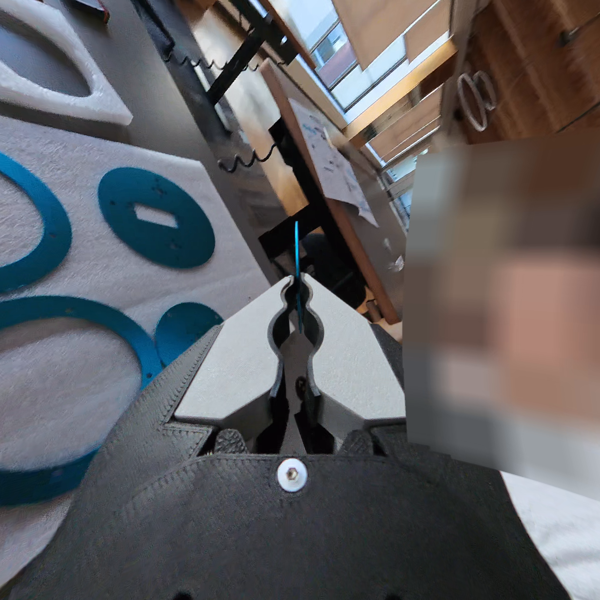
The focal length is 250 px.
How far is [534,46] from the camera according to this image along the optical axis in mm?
3941

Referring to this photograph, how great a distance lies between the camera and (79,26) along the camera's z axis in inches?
11.75

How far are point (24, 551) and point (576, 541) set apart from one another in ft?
1.20

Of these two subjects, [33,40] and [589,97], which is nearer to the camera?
[33,40]

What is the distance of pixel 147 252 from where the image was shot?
0.24 meters

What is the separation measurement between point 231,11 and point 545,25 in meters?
4.62

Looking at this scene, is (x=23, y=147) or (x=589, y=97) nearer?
(x=23, y=147)

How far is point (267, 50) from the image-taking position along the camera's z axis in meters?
3.66

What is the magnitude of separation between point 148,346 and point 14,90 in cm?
22.5

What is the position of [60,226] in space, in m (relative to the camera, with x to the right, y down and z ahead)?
(-0.184, -0.056, 0.193)

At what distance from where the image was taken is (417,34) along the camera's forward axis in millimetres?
4824

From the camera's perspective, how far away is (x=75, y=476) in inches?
5.78

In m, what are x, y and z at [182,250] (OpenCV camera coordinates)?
(-0.128, -0.053, 0.273)

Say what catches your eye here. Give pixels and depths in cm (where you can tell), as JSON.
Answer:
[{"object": "black rack", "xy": [235, 70], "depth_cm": 174.4}, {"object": "thin blue plate", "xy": [296, 250]}, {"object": "smaller disc", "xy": [185, 324], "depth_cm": 24.0}, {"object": "white foam sheet", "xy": [107, 276], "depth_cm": 20.6}]

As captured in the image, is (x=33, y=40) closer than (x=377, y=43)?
Yes

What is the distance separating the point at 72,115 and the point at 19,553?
32.6cm

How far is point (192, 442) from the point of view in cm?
6.0

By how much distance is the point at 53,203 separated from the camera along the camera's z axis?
0.642 feet
